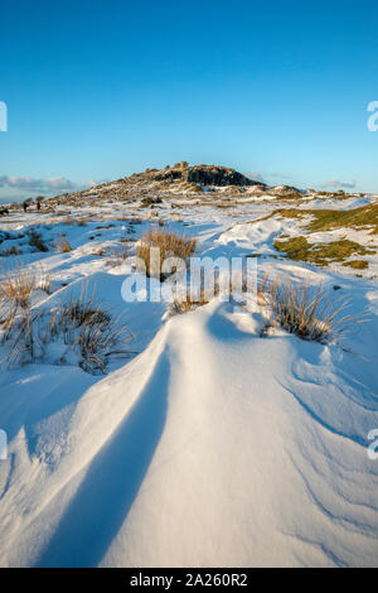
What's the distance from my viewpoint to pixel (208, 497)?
Approximately 0.937 m.

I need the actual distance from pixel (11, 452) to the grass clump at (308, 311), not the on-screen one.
roughly 1.682 m

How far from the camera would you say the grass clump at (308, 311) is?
Roughly 1.888 m.

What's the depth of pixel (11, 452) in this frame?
Close to 1.132 m.

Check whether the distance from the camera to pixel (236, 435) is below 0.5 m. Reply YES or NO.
NO

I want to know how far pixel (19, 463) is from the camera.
It's 1.100 m away.

